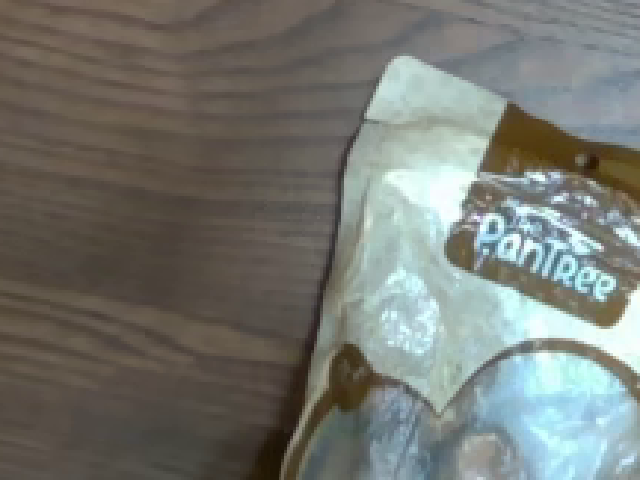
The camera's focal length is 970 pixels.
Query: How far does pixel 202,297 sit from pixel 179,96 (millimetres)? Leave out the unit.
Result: 71
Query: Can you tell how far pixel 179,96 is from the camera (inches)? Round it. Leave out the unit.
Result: 14
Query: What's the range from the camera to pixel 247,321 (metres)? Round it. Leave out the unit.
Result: 0.35
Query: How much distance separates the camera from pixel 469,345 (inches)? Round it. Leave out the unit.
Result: 13
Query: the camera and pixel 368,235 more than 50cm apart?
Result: no
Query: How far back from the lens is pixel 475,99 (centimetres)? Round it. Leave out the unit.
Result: 34
